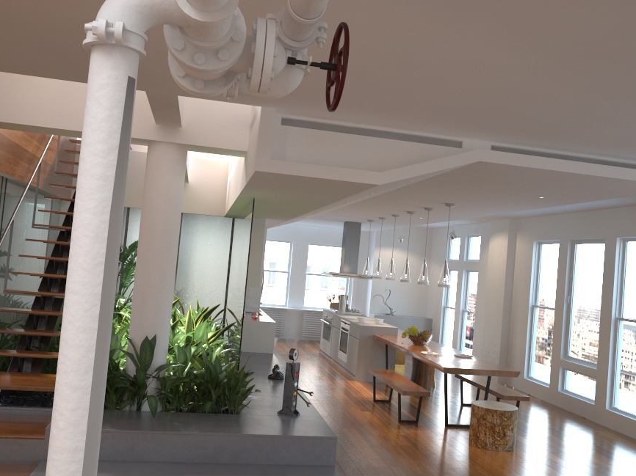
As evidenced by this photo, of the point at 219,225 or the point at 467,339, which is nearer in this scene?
the point at 219,225

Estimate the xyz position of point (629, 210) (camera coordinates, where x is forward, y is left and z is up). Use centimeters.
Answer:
(783, -379, 33)

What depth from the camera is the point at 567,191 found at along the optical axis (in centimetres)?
584

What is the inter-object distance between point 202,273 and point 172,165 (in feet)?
14.7

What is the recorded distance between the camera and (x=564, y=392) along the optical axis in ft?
29.2

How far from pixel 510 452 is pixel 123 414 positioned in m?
3.67

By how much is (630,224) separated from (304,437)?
5100 mm

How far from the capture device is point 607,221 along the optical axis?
8231mm

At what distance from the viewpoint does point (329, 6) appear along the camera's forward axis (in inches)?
103

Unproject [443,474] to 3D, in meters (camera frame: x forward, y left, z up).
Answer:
(5.46, -1.06, -1.99)

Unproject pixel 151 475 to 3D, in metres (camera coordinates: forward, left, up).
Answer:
(4.45, 1.12, -1.61)

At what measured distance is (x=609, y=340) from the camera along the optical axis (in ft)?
26.1

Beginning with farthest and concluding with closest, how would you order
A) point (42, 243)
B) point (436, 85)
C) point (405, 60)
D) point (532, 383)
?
point (532, 383)
point (42, 243)
point (436, 85)
point (405, 60)

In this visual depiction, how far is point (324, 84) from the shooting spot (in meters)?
3.75

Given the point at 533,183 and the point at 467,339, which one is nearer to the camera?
the point at 533,183

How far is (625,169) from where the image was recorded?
16.2 ft

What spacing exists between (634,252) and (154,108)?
19.7 ft

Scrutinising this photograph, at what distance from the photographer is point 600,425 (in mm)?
7958

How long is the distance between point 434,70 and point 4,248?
5304mm

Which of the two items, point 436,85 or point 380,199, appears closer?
point 436,85

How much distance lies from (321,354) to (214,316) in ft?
10.4

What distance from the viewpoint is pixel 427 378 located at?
9.62m

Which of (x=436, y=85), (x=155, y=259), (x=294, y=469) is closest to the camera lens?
(x=436, y=85)
